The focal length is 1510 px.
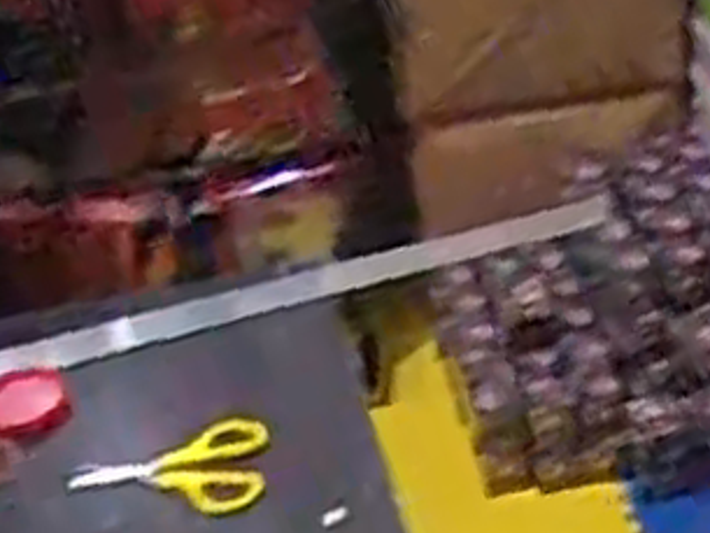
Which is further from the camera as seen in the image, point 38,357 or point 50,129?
point 50,129

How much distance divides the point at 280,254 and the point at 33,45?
1.730ft

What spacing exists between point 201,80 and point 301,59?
117 mm

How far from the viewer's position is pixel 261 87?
163.5cm

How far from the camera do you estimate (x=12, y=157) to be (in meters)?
1.666

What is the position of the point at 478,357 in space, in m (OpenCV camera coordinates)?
(0.148, 0.109, 1.805)

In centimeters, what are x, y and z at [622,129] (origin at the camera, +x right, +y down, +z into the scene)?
(37.1, -19.1, 206.2)

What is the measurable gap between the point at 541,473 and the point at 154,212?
0.536m

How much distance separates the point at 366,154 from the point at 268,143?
161mm

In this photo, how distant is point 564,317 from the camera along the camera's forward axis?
5.943 feet

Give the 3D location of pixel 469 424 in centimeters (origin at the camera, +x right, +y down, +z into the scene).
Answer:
(13.6, 18.7, 179.1)

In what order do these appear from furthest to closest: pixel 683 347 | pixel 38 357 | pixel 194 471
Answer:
pixel 683 347
pixel 38 357
pixel 194 471

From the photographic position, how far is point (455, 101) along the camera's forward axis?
1.859 m

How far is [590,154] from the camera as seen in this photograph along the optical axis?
2.044m

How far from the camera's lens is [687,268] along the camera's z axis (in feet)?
5.639

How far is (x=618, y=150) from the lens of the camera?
2071mm

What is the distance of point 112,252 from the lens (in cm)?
177.9

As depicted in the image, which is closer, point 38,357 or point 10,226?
point 38,357

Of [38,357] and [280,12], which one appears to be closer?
[38,357]

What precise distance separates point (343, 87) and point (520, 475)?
19.61 inches

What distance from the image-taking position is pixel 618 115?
2037mm

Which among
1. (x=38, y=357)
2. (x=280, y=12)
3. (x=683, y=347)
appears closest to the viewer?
(x=38, y=357)

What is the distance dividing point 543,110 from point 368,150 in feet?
0.879
